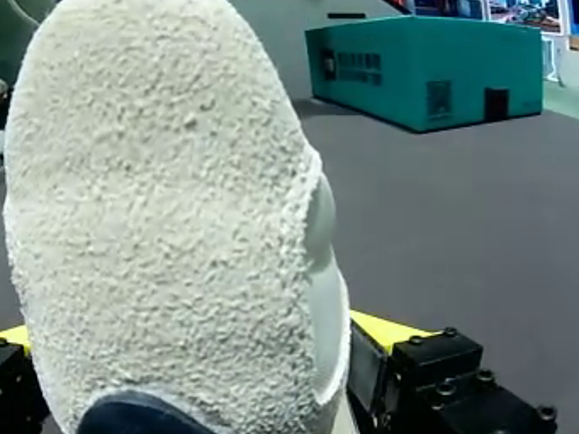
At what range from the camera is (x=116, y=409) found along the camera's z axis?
0.152 feet

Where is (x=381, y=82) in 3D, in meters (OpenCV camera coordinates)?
(0.132, -0.179, 0.461)

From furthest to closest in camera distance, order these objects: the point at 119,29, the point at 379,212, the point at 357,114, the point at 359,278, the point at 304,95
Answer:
the point at 304,95
the point at 357,114
the point at 379,212
the point at 359,278
the point at 119,29

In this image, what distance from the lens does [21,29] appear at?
1794mm

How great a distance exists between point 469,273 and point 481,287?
0.01 meters

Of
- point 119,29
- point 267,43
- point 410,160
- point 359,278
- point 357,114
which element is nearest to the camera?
point 119,29

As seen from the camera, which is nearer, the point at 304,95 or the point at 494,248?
the point at 494,248

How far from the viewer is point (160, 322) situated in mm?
50

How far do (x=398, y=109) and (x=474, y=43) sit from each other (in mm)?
144

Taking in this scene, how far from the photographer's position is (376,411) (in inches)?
3.25

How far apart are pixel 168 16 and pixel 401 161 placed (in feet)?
1.02

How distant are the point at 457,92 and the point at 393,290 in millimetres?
344

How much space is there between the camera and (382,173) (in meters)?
0.31

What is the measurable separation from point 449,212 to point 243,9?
8.336 feet

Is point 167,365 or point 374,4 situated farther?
point 374,4

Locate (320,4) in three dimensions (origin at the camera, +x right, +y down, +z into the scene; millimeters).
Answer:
(308, -1595, 2405)

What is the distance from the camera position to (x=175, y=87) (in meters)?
0.05

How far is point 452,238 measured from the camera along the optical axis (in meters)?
0.21

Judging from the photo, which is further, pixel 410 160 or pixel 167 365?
pixel 410 160

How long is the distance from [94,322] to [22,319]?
0.521 ft

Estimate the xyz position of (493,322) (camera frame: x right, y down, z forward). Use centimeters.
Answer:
(9.6, 4.9, 14.1)

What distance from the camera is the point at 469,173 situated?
29.3 cm

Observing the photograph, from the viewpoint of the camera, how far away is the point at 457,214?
232 mm
